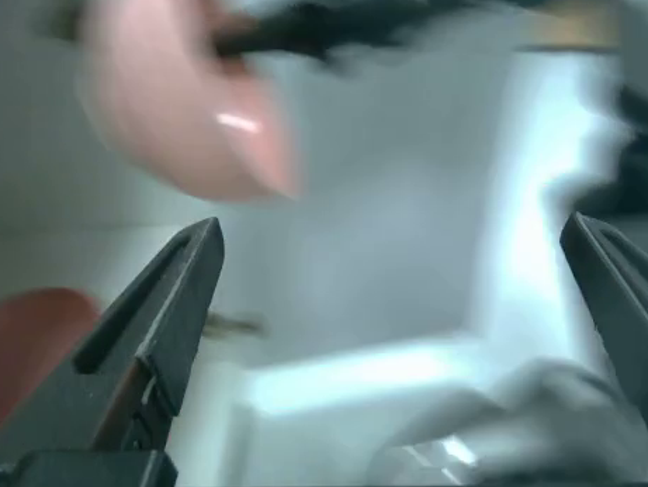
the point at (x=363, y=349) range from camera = 75 centimeters.
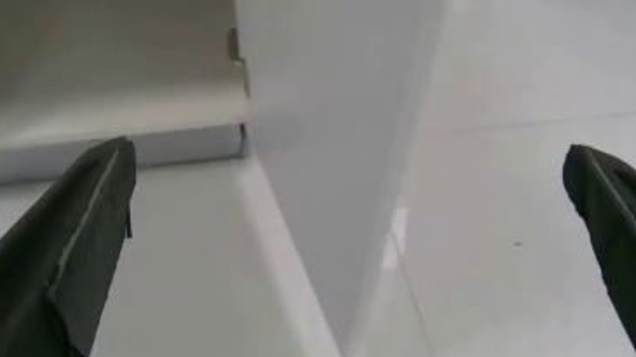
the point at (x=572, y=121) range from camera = 102 centimeters.
